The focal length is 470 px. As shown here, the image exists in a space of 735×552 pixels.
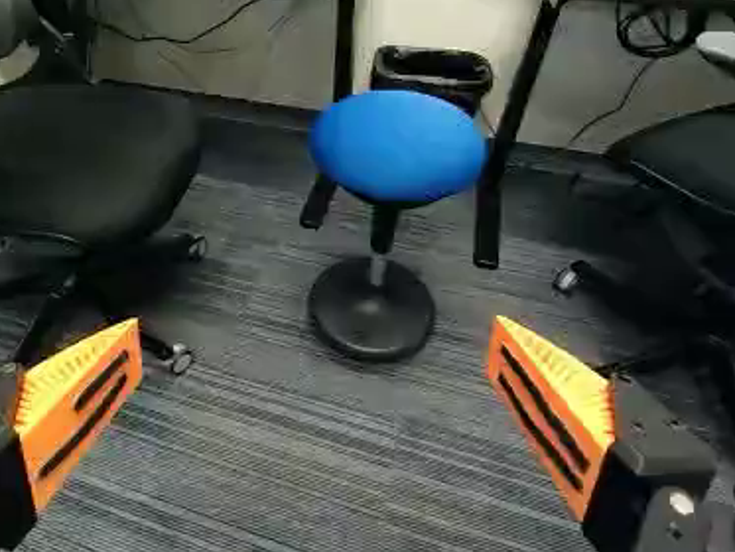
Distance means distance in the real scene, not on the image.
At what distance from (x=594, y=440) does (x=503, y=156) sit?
60.15 inches

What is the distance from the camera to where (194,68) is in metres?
1.788

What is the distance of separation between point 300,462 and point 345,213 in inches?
32.03

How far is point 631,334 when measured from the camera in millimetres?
1328

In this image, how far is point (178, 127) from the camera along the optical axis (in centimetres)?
86.9

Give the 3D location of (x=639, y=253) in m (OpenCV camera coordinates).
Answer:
(0.803, -0.079, 1.526)

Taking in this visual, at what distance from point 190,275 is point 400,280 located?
0.596 m

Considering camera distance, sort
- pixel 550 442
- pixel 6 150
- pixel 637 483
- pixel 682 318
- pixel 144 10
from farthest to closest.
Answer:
pixel 144 10, pixel 682 318, pixel 6 150, pixel 550 442, pixel 637 483

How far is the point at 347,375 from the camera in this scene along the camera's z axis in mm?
1152

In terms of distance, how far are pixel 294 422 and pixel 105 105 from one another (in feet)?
2.598

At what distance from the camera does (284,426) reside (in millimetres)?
1046

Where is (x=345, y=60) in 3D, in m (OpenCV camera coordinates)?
(-0.069, -0.685, 1.416)

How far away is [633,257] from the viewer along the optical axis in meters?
1.515

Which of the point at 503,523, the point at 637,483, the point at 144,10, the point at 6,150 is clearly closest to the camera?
the point at 637,483

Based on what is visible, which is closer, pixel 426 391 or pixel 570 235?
pixel 426 391

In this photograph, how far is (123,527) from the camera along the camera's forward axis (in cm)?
87.0

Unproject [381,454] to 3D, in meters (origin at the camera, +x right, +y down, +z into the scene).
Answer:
(0.022, 0.367, 1.037)

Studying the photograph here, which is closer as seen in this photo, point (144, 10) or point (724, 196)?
point (724, 196)

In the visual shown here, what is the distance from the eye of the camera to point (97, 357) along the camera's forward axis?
15.0cm

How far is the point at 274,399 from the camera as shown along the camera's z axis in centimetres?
108.6

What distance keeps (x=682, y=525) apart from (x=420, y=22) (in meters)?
1.732

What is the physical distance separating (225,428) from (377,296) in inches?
18.58

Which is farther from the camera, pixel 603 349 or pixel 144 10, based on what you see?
pixel 144 10
